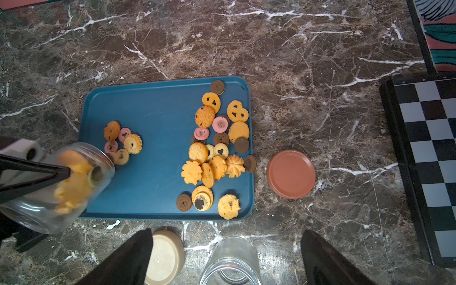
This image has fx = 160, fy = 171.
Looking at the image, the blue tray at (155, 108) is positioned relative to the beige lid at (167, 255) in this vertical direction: up.
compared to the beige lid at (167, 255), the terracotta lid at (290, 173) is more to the right in this shot.
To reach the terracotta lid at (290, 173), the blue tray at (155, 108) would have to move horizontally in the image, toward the right.
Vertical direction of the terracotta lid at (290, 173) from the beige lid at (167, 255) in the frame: up
